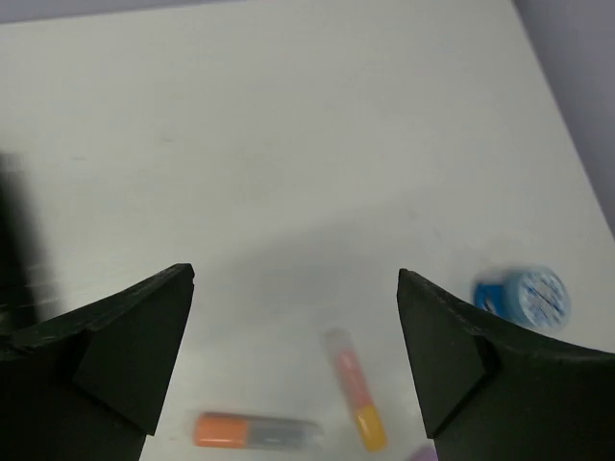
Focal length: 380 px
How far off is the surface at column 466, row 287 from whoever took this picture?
17.3 in

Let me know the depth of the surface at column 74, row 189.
13.7 in

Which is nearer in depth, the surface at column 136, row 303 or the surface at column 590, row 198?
The surface at column 136, row 303

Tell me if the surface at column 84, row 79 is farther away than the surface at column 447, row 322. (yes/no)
Yes

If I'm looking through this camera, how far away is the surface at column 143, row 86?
15.1 in

